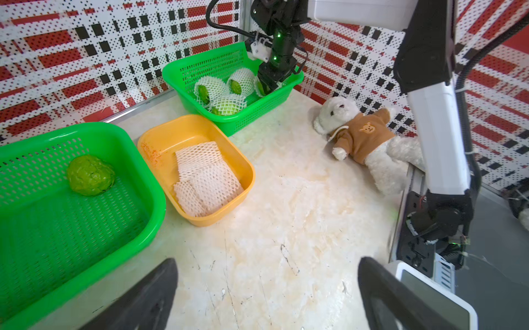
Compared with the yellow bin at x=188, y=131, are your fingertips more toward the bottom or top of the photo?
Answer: bottom
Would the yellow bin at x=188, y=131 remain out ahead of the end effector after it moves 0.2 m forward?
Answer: yes
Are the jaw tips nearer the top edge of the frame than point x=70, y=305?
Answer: yes
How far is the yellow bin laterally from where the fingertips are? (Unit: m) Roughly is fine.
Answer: left: 0.20 m
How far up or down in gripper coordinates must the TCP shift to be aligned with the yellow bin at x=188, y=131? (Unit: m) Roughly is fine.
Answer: down: 0.06 m
